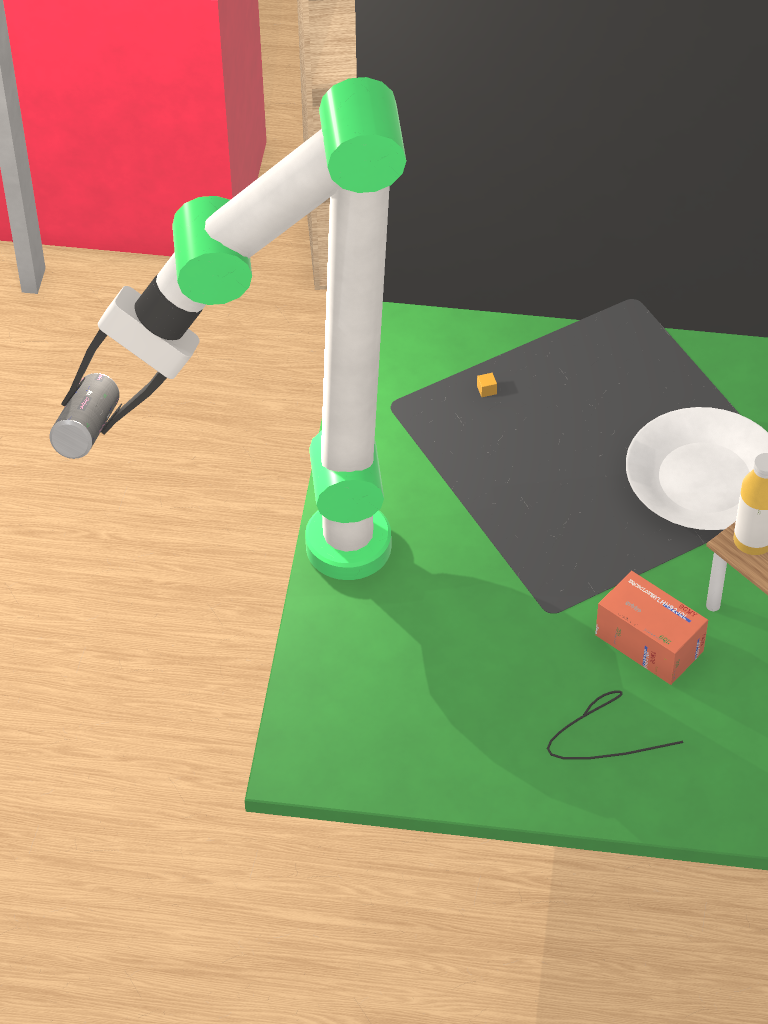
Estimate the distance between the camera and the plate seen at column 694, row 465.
11.3 ft
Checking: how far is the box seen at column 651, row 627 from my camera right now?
10.5 ft
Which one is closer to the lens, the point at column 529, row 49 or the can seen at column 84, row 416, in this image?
the can seen at column 84, row 416
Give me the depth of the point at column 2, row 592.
13.8 ft
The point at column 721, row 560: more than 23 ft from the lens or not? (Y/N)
N
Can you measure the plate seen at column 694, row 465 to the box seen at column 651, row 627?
1.1 ft
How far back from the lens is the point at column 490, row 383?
11.5 ft
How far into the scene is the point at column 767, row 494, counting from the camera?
10.2 ft
